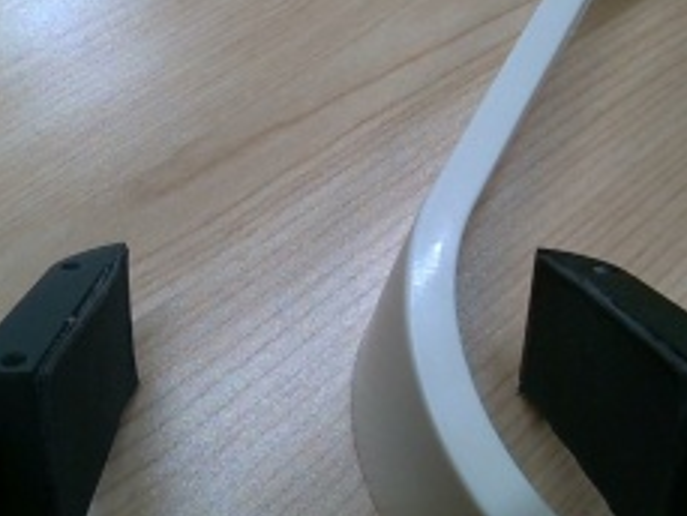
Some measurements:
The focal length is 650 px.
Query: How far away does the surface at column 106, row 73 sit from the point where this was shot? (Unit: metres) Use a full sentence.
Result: Looking through the camera, the surface at column 106, row 73 is about 0.134 m away.
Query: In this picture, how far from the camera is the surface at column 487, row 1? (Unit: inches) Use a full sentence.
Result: From the viewpoint of this photo, the surface at column 487, row 1 is 6.2 in away.
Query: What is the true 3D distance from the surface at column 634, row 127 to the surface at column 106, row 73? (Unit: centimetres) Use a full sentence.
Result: The Euclidean distance from the surface at column 634, row 127 to the surface at column 106, row 73 measures 11.1 cm.
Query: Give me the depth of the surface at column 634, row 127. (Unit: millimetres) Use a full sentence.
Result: In camera coordinates, the surface at column 634, row 127 has a depth of 140 mm.
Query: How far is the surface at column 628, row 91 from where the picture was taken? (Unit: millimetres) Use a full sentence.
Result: In this image, the depth of the surface at column 628, row 91 is roughly 146 mm.
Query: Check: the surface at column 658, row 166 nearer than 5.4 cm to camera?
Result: no
